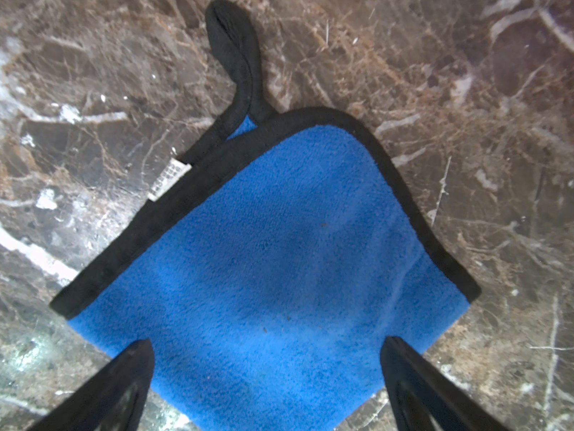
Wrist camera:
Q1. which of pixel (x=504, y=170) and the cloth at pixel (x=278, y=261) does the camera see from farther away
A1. pixel (x=504, y=170)

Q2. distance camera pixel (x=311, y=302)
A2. 0.122 metres

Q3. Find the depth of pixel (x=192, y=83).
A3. 0.105 metres

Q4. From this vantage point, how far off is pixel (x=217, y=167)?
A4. 0.106 metres

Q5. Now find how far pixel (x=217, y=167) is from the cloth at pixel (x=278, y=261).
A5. 0.050 metres

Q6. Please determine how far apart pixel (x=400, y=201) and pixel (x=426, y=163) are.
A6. 0.024 metres

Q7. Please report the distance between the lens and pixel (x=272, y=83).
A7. 0.111 metres

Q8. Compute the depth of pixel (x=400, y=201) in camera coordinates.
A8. 0.126 metres

